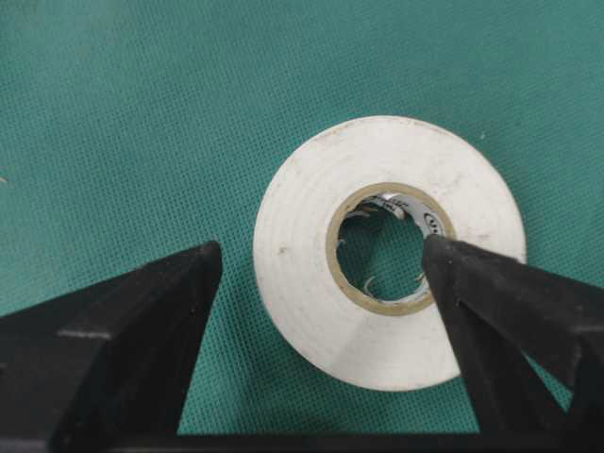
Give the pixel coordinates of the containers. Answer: I'd need a view that shows the containers, and this one doesn't.
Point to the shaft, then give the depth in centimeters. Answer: I don't see any shaft in this image.
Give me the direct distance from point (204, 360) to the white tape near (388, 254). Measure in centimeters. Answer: 6.2cm
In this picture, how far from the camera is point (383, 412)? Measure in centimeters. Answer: 17.9cm
